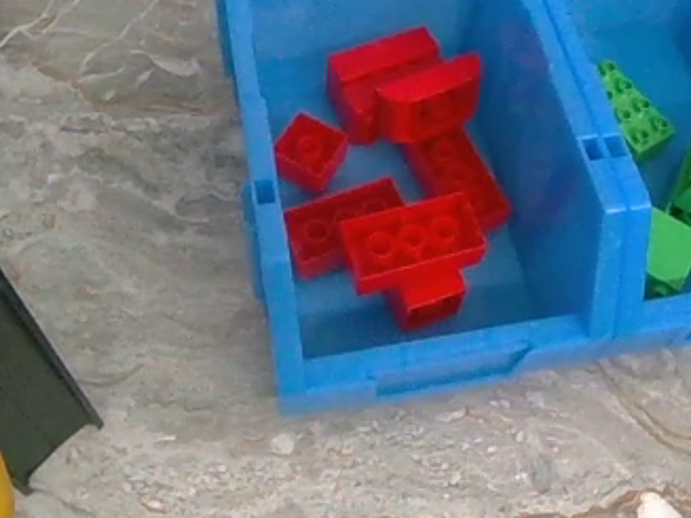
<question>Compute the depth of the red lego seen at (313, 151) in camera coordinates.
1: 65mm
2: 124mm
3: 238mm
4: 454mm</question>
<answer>4</answer>
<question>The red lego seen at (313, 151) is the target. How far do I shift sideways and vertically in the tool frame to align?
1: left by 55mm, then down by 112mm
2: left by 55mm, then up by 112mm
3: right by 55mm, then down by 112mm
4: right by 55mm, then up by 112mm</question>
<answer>1</answer>
